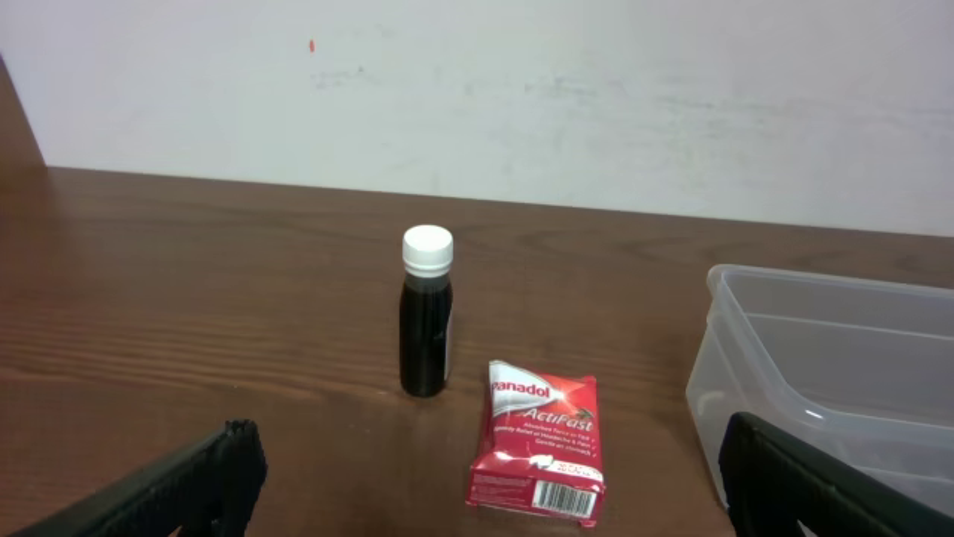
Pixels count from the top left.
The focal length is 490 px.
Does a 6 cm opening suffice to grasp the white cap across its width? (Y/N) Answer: Y
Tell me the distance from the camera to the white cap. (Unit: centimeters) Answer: Seen from the camera, the white cap lies at a depth of 28.0 cm.
